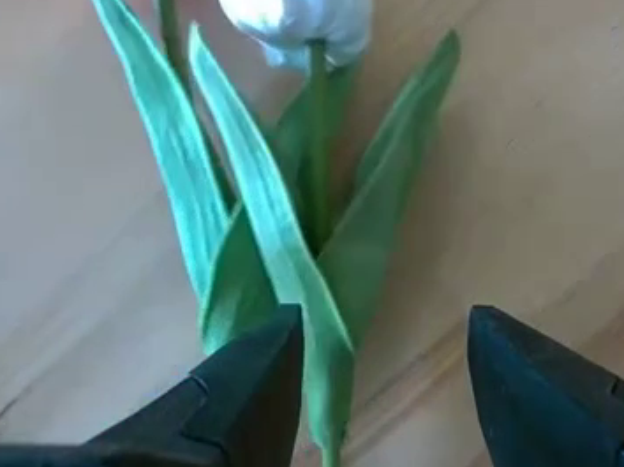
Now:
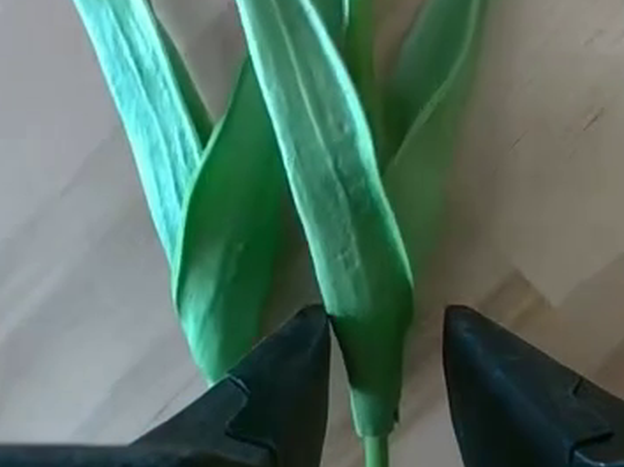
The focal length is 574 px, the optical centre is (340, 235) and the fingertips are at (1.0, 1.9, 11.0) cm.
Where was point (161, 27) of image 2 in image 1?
[202, 125]
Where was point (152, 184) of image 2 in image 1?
[187, 241]
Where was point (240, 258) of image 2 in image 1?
[257, 300]
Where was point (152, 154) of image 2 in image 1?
[189, 217]
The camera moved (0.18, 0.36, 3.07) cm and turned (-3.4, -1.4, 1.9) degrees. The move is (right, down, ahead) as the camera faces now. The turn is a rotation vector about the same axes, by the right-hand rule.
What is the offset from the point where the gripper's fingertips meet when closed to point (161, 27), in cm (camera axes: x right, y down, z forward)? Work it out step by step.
Same point in image 1: (202, 125)
Lens distortion: small
Without the rotation = (202, 125) rotated by (3.4, 1.4, -1.9) degrees = (211, 94)
Shift in y = 94 − 27 = 67 px
Pixels from centre = 94 − 235 = -141 px
Depth = (focal length × move down − pixels from centre × move ahead) ÷ shift = (574 × 0.36 − (-141) × 3.07) ÷ 67 = (206.64 − (-432.87)) ÷ 67 = 639.51 ÷ 67 = 9.5 cm
Right of the camera = (x − centre x) × depth ÷ focal length = (161 − 340) × 9.5 ÷ 574 = -3.0 cm
Down from the camera = (y − centre y) × depth ÷ focal length = (27 − 235) × 9.5 ÷ 574 = -3.4 cm
From the fingertips = (right, down, depth) − fingertips = (-3.0, -3.4, 9.5) − (1.0, 1.9, 11.0) = (-4.0, -5.3, -1.5) cm
Between the fingers? no
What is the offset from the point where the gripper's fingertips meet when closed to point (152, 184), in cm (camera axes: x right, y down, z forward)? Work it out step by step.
Same point in image 1: (187, 241)
Lens distortion: small
Without the rotation = (187, 241) rotated by (3.4, 1.4, -1.9) degrees = (202, 212)
Shift in x = 202 − 152 = 50 px
Pixels from centre = 202 − 340 = -138 px
Depth = (focal length × move right − pixels from centre × move ahead) ÷ shift = (574 × 0.18 − (-138) × 3.07) ÷ 50 = (103.32 − (-423.66)) ÷ 50 = 526.98 ÷ 50 = 10.5 cm
Right of the camera = (x − centre x) × depth ÷ focal length = (152 − 340) × 10.5 ÷ 574 = -3.4 cm
Down from the camera = (y − centre y) × depth ÷ focal length = (184 − 235) × 10.5 ÷ 574 = -0.9 cm
From the fingertips = (right, down, depth) − fingertips = (-3.4, -0.9, 10.5) − (1.0, 1.9, 11.0) = (-4.4, -2.8, -0.5) cm
Between the fingers? no
